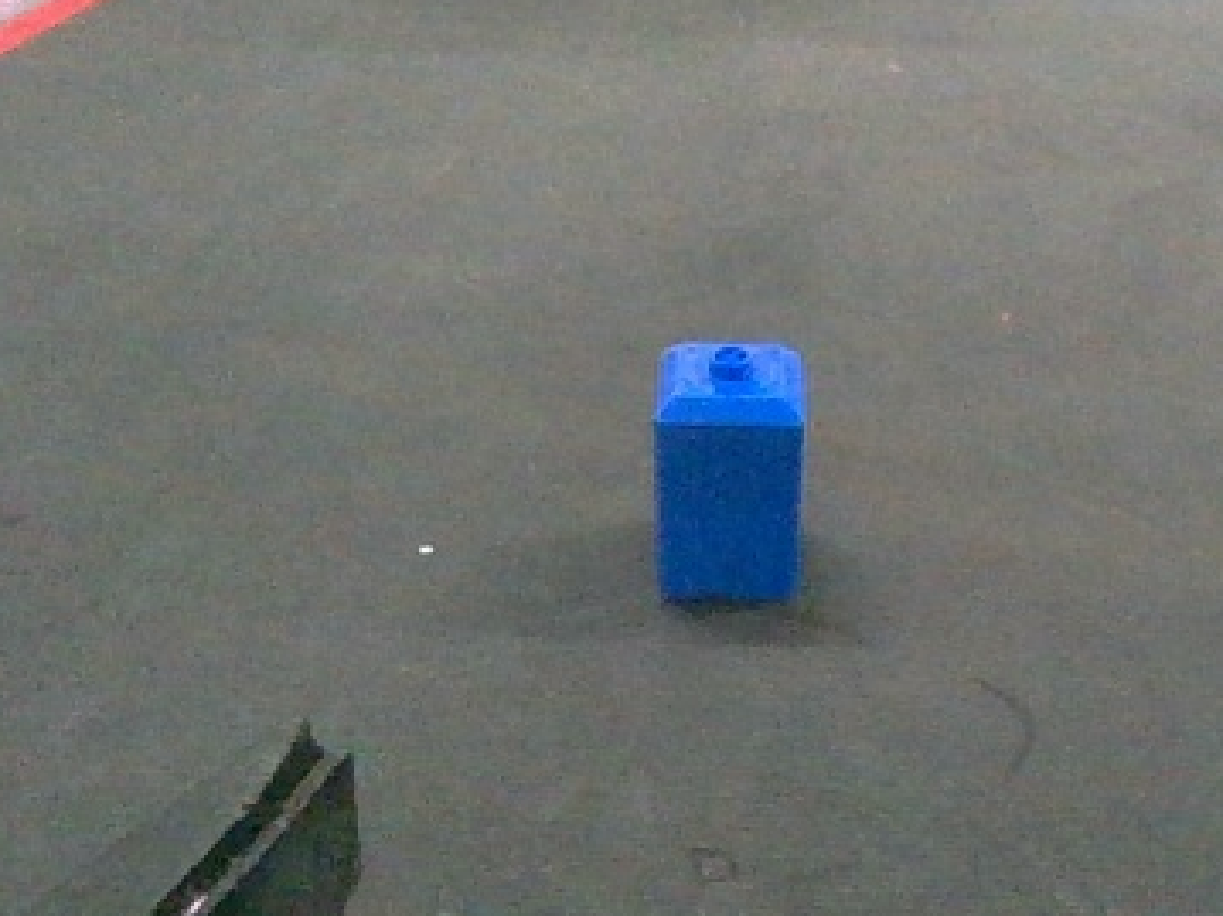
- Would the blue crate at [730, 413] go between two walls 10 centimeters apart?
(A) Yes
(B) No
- A
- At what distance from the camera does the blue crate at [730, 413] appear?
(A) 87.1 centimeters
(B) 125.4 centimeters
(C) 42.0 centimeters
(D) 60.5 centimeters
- C
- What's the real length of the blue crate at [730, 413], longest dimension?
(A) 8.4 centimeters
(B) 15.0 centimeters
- A
